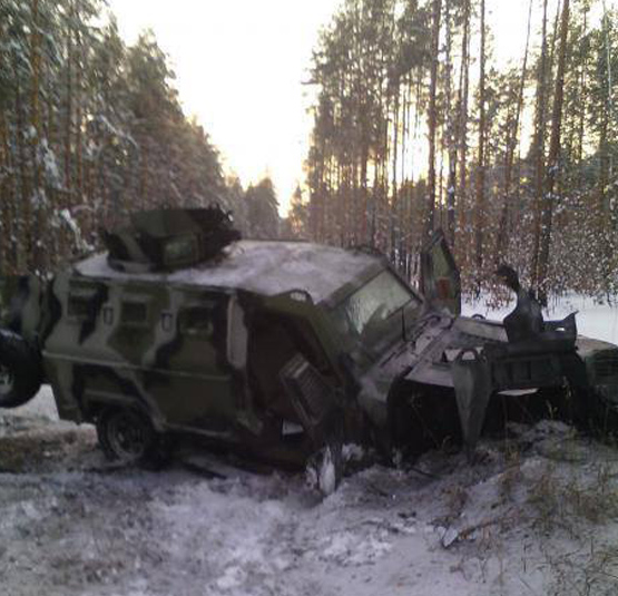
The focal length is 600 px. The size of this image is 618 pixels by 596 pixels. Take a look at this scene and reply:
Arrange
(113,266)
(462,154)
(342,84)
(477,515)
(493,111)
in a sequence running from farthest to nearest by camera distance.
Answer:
(342,84), (493,111), (462,154), (113,266), (477,515)

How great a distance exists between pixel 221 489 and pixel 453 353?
2.23 meters

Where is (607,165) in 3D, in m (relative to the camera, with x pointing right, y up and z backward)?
(14.09, 6.26, -28.40)

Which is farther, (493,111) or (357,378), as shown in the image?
(493,111)

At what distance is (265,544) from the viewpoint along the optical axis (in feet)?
13.5

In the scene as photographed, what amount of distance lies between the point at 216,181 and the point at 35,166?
25536mm

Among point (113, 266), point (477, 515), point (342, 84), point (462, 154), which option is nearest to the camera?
point (477, 515)

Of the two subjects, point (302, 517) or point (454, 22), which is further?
point (454, 22)

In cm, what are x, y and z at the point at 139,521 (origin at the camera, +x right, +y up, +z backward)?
(-123, -163, -440)

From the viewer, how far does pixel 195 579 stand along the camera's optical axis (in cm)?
366

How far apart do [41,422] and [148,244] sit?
3.23 meters

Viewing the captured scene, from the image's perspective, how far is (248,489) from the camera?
4975 mm

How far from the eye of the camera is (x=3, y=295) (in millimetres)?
6362

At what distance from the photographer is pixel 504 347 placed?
4.16m

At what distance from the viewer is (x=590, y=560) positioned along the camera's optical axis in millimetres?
2965

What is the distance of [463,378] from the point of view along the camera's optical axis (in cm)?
401

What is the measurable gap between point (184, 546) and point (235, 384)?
1.25 m

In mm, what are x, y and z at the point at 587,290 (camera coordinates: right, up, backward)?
(6983, 196, -15085)

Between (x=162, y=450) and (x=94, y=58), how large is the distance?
1902 centimetres

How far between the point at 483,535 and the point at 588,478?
92cm

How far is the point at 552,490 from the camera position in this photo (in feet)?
11.9

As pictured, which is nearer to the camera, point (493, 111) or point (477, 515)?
point (477, 515)

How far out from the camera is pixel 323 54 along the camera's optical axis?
29313mm
